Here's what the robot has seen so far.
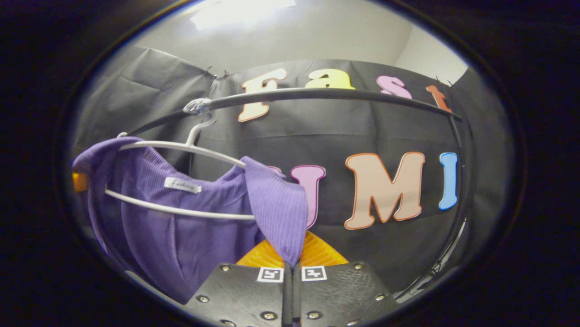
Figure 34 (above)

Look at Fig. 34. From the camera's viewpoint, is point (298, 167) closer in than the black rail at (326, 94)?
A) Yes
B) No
B
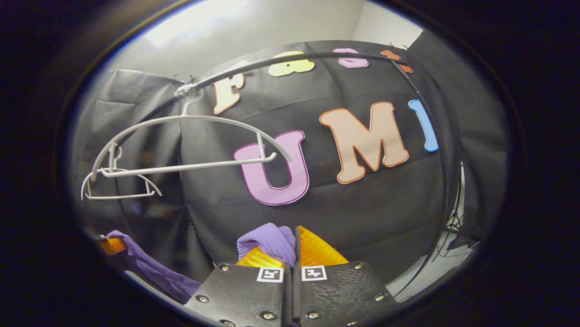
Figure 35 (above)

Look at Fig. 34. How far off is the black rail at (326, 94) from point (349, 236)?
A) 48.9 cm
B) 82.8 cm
A
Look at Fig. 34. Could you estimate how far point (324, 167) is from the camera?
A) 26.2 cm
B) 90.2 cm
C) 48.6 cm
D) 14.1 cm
C
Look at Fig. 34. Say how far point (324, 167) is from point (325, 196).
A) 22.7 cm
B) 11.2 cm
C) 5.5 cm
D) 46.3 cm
B
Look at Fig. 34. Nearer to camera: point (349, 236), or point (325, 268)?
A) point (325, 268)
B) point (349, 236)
A
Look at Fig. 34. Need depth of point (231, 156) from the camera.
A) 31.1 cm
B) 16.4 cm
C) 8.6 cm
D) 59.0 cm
D
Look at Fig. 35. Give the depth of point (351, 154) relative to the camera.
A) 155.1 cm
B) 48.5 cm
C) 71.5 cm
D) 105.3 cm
B
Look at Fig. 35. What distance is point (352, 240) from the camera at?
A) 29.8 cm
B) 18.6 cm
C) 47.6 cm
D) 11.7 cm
C
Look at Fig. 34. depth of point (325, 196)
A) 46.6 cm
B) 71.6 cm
A
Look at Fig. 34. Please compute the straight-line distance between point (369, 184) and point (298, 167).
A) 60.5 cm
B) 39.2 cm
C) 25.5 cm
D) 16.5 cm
C
